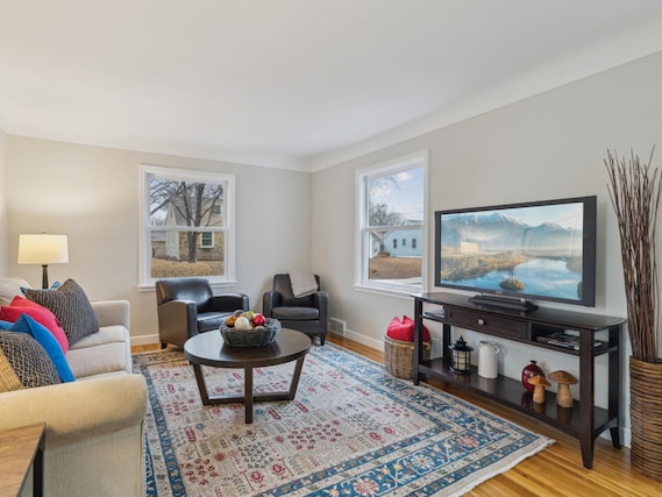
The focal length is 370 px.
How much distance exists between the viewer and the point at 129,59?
95.5 inches

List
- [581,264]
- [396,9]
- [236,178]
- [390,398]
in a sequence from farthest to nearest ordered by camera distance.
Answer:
[236,178] → [390,398] → [581,264] → [396,9]

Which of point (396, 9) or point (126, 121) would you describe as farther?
point (126, 121)

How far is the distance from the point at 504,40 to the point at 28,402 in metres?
2.93

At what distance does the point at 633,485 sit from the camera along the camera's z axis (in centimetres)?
193

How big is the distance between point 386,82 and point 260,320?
2.03 m

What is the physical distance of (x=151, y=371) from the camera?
3.30m

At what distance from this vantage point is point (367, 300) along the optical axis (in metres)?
4.40

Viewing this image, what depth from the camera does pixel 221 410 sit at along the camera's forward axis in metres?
2.59

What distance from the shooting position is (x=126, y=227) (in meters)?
4.15

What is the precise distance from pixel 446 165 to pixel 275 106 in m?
1.66

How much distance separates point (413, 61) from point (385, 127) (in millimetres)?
1351

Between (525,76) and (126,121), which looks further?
(126,121)

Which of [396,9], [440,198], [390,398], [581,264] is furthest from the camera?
[440,198]

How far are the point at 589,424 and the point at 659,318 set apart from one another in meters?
0.75

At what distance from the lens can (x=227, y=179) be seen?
4765mm

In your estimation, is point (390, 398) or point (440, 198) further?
point (440, 198)

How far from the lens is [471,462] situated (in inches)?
81.1

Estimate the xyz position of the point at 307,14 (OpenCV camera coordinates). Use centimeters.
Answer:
(-13, -127, 199)

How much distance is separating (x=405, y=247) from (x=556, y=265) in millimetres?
1705

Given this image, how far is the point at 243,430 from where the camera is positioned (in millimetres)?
2333

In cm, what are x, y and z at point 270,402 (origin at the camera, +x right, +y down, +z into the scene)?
(-45, 114, 272)

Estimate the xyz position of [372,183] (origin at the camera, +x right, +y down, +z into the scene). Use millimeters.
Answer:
(501, -789, 4476)
